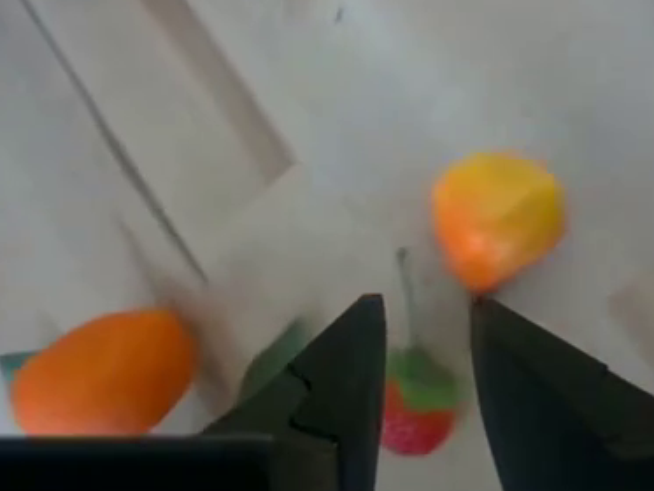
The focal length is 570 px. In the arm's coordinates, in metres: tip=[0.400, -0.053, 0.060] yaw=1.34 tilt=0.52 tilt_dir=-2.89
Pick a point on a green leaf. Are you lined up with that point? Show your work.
Green leaf: pixel (425, 379)
Spot straight below the gripper: (457, 309)
Offset right in the picture: about -0.008 m
Offset up in the picture: about -0.017 m
Picture right, in the arm's axes = (cos(yaw), sin(yaw)) = (cos(1.34), sin(1.34)) = (0.229, 0.973)
Picture up, in the arm's axes = (-sin(yaw), cos(yaw)) = (-0.973, 0.229)
Move = offset right * picture right + offset up * picture up = -0.008 * (0.229, 0.973) + (-0.017) * (-0.973, 0.229) = (0.015, -0.012) m
New position = tip + move = (0.400, -0.053) + (0.015, -0.012) = (0.415, -0.065) m
Length of the move = sqrt(0.015^2 + (-0.012)^2) = 0.019 m
Lined up (within 0.02 m)? 0.019 < 0.02, so yes
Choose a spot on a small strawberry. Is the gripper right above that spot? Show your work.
Small strawberry: pixel (416, 432)
Spot straight below the gripper: (457, 309)
Offset right in the picture: about -0.009 m
Offset up in the picture: about -0.029 m
Picture right, in the arm's axes = (cos(yaw), sin(yaw)) = (cos(1.34), sin(1.34)) = (0.229, 0.973)
Picture up, in the arm's axes = (-sin(yaw), cos(yaw)) = (-0.973, 0.229)
Move = offset right * picture right + offset up * picture up = -0.009 * (0.229, 0.973) + (-0.029) * (-0.973, 0.229) = (0.026, -0.015) m
New position = tip + move = (0.400, -0.053) + (0.026, -0.015) = (0.426, -0.068) m
Length of the move = sqrt(0.026^2 + (-0.015)^2) = 0.030 m
Lined up (within 0.02 m)? 0.030 >= 0.02, so no
